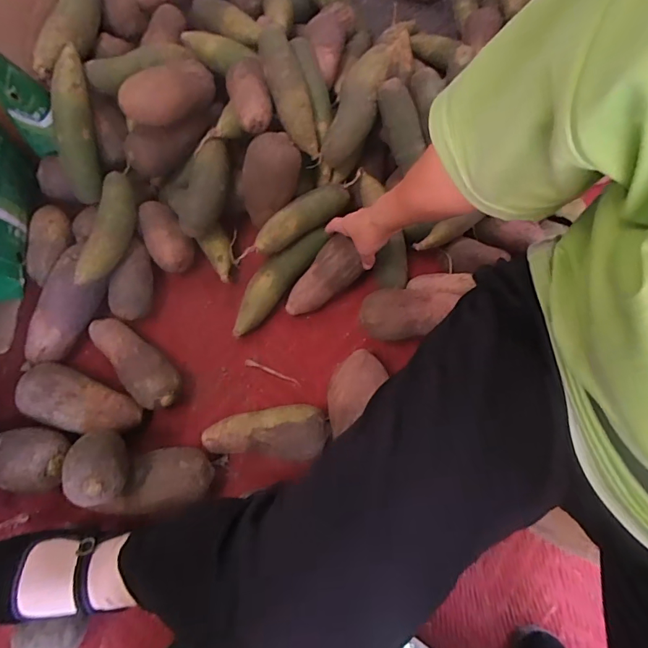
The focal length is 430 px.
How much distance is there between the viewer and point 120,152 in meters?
0.724

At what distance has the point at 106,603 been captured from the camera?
0.456 meters

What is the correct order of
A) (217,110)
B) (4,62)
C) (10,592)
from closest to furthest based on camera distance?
(10,592), (4,62), (217,110)

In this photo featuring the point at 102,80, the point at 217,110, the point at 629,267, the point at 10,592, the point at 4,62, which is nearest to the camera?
the point at 629,267

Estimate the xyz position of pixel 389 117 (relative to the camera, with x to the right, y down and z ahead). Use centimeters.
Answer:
(9.6, -30.6, 63.8)

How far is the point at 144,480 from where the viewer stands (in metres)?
0.558

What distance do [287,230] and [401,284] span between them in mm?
201

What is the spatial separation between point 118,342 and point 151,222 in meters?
0.200

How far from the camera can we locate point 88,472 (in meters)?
0.481

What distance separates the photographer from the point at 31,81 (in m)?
0.647

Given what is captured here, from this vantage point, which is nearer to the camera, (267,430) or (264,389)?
(267,430)

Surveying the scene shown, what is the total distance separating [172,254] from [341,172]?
0.307m

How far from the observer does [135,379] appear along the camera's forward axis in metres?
0.609

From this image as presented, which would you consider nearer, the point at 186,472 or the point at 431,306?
the point at 186,472

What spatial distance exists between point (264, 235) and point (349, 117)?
21.6 cm

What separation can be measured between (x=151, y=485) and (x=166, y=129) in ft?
1.776

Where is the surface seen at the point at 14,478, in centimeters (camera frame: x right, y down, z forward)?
(-38.9, 19.4, 54.3)

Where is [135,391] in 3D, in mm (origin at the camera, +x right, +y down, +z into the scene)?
(-265, 94, 608)

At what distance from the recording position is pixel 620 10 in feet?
0.554

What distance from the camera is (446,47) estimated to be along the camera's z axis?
2.939ft

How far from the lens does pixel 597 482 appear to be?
0.953ft

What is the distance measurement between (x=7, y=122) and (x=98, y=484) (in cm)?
60.2

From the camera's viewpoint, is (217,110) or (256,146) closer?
(256,146)
